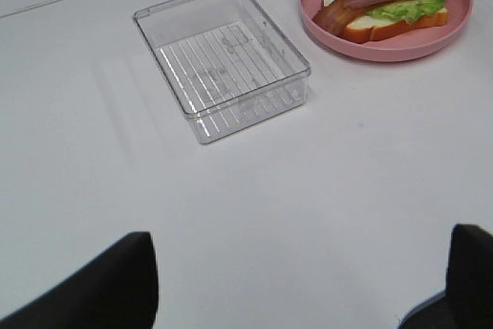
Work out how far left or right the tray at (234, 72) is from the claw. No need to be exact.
left by 0.07 m
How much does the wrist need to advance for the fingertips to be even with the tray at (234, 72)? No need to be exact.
0.43 m
